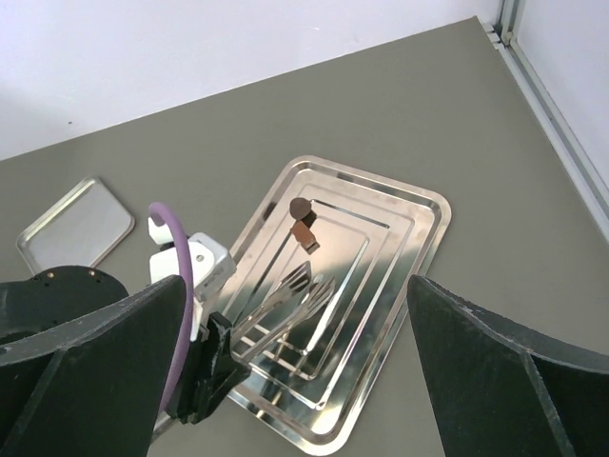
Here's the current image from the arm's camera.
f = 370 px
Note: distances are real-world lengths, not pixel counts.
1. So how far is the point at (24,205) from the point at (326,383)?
Straight line: 70.2 cm.
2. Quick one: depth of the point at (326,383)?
About 42.6 cm from the camera.
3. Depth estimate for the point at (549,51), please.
Roughly 54.8 cm from the viewpoint.
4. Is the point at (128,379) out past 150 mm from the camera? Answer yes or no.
No.
